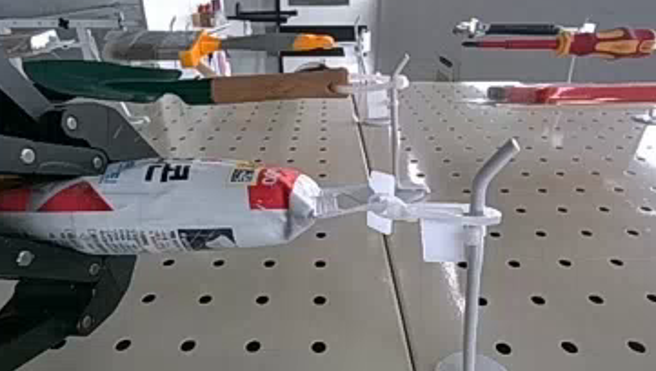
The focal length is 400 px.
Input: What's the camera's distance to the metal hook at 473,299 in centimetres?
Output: 12.9
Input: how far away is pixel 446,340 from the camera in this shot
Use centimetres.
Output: 17.7
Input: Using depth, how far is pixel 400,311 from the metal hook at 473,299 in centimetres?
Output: 6.9
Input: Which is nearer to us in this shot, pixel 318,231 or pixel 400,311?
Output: pixel 400,311
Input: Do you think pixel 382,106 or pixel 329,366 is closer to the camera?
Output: pixel 329,366
